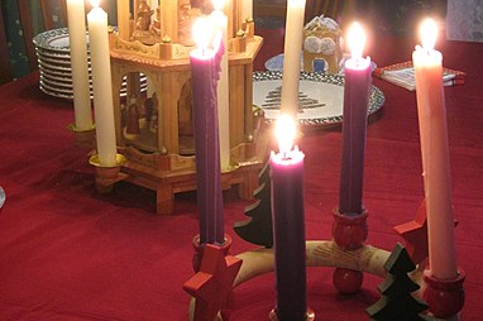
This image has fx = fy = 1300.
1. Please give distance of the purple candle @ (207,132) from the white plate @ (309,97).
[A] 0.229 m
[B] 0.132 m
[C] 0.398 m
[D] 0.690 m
D
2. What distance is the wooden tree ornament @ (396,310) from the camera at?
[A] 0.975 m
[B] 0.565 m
A
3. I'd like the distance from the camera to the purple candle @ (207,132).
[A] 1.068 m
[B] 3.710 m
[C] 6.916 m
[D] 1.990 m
A
